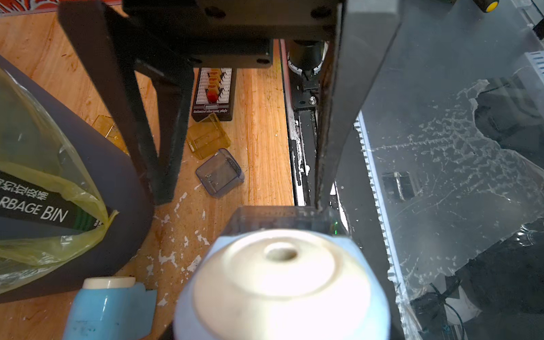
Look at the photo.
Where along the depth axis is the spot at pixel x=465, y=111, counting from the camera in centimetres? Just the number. 37
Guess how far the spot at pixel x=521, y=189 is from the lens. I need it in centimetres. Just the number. 32
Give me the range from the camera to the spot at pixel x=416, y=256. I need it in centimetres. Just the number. 30
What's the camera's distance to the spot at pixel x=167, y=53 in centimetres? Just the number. 12
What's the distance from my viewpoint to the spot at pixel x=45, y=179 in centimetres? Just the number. 18
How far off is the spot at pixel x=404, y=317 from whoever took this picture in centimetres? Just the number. 28
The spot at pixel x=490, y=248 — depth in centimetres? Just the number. 30
